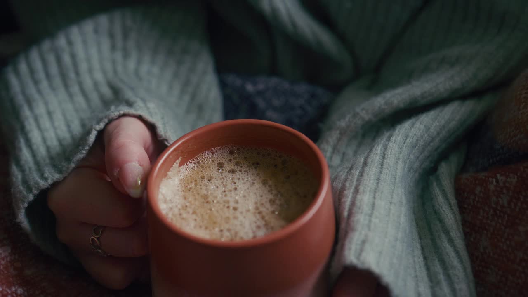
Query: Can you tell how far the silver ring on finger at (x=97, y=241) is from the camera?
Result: The camera is 31 cm from the silver ring on finger at (x=97, y=241).
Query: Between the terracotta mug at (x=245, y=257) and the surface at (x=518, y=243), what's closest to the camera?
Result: It's the terracotta mug at (x=245, y=257).
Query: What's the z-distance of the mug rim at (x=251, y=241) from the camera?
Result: About 23 cm from the camera.
